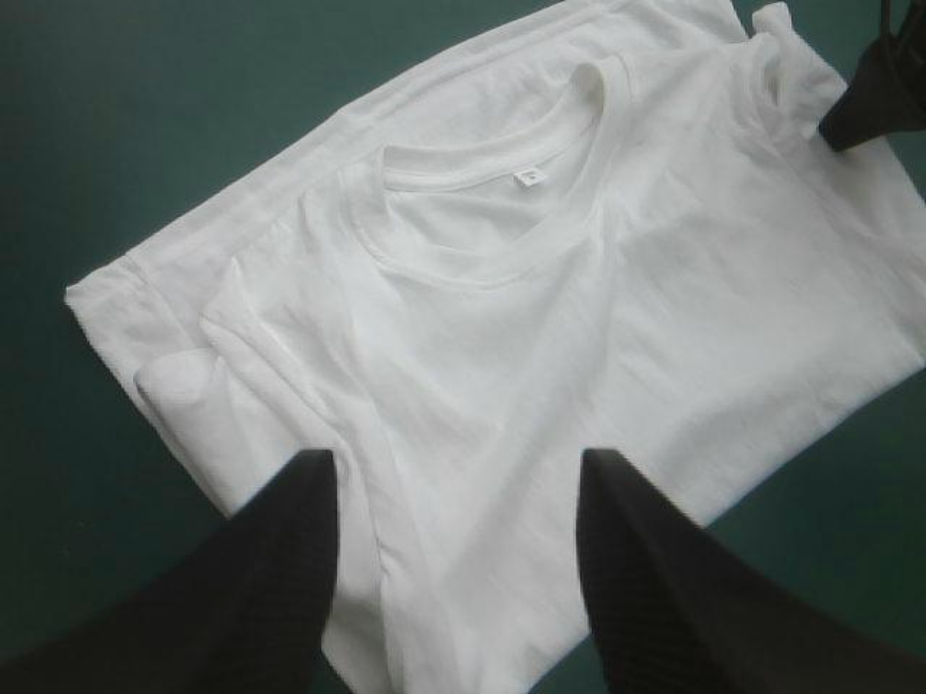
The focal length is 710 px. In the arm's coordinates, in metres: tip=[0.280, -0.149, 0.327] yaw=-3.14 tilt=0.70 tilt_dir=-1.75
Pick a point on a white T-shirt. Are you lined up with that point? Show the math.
White T-shirt: pixel (638, 273)
Spot straight below the gripper: (395, 532)
Offset right in the picture ≈ 0.143 m
Offset up in the picture ≈ 0.142 m
Picture right, in the arm's axes = (cos(yaw), sin(yaw)) = (cos(-3.14), sin(-3.14)) = (-1.000, -0.002)
Picture up, in the arm's axes = (-sin(yaw), cos(yaw)) = (0.002, -1.000)
Move = offset right × picture right + offset up × picture up = 0.143 × (-1.000, -0.002) + 0.142 × (0.002, -1.000) = (-0.143, -0.142) m
New position = tip + move = (0.280, -0.149) + (-0.143, -0.142) = (0.137, -0.291) m
Length of the move = √((-0.143)² + (-0.142)²) = 0.202 m
Lined up (within 0.02 m)? 0.202 ≥ 0.02, so no
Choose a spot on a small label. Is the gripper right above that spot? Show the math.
Small label: pixel (528, 177)
Spot straight below the gripper: (395, 532)
Offset right in the picture ≈ 0.081 m
Offset up in the picture ≈ 0.201 m
Picture right, in the arm's axes = (cos(yaw), sin(yaw)) = (cos(-3.14), sin(-3.14)) = (-1.000, -0.002)
Picture up, in the arm's axes = (-sin(yaw), cos(yaw)) = (0.002, -1.000)
Move = offset right × picture right + offset up × picture up = 0.081 × (-1.000, -0.002) + 0.201 × (0.002, -1.000) = (-0.081, -0.201) m
New position = tip + move = (0.280, -0.149) + (-0.081, -0.201) = (0.199, -0.350) m
Length of the move = √((-0.081)² + (-0.201)²) = 0.217 m
Lined up (within 0.02 m)? 0.217 ≥ 0.02, so no
